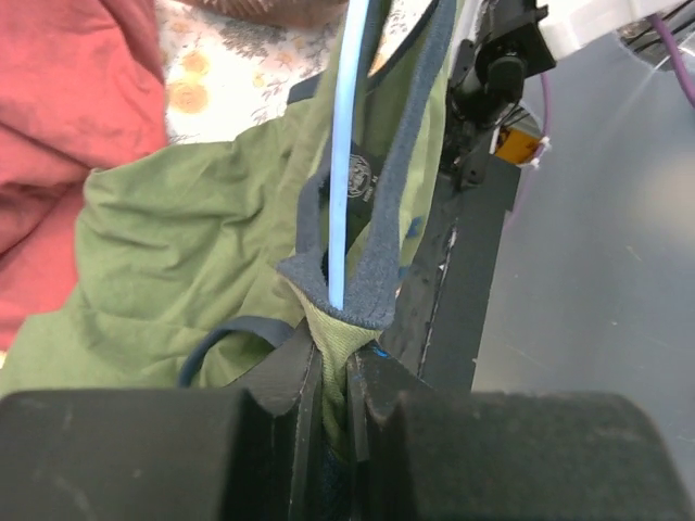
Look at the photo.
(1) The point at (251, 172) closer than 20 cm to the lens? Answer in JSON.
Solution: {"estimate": false}
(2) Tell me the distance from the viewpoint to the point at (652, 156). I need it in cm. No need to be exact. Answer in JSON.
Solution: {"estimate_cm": 58}
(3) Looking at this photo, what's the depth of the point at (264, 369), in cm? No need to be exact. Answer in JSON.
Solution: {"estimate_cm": 9}
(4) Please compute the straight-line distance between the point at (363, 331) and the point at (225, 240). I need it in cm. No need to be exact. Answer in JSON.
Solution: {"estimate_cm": 31}
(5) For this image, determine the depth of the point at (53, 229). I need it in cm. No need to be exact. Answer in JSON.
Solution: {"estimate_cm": 37}
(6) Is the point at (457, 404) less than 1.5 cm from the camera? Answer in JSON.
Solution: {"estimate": false}
